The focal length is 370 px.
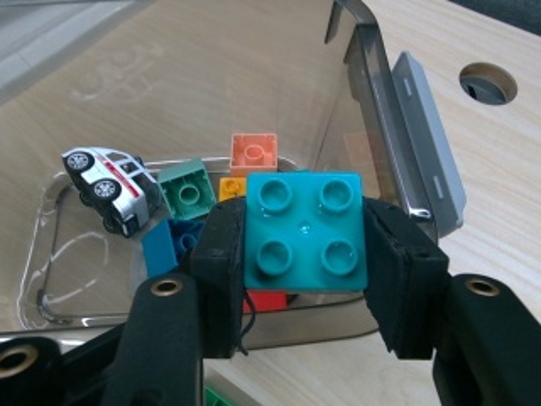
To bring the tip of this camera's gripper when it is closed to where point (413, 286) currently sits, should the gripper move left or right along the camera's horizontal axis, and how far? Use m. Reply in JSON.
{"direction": "right", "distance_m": 0.019}

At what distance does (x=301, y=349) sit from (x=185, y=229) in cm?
10.4

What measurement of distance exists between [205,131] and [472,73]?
0.249 meters

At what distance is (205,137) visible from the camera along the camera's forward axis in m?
0.290

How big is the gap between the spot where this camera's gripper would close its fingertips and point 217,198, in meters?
0.157

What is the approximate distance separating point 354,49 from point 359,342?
0.550 ft

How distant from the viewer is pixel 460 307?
0.210ft

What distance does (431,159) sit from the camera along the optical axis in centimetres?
15.2

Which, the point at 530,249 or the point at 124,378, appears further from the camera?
the point at 530,249

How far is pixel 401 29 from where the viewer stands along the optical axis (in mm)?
347

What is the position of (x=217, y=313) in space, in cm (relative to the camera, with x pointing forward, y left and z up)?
(7.4, 1.1, -2.2)

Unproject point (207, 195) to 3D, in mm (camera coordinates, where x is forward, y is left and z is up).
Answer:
(251, 43, 5)

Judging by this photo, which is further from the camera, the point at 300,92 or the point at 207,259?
the point at 300,92

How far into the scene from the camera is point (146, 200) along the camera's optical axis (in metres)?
0.230

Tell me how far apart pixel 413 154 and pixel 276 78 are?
0.210m

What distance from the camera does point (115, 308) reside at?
0.233m

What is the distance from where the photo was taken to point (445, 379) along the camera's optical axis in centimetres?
6.7

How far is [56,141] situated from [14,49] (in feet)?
0.332

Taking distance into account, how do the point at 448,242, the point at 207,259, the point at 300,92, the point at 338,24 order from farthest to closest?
the point at 300,92 → the point at 448,242 → the point at 338,24 → the point at 207,259

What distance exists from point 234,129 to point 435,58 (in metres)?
0.196

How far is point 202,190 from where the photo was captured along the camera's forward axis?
0.818 feet

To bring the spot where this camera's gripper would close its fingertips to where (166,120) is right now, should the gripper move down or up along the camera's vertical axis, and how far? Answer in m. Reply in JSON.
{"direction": "up", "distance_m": 0.075}

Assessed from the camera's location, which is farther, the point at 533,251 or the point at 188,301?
the point at 533,251

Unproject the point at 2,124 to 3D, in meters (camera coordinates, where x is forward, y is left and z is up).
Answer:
(0.295, 0.217, 0.064)

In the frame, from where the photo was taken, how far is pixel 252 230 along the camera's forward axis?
0.318ft

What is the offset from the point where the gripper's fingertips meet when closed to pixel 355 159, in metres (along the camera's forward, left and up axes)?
(0.055, -0.030, 0.028)

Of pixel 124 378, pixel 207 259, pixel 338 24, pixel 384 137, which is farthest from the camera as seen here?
pixel 338 24
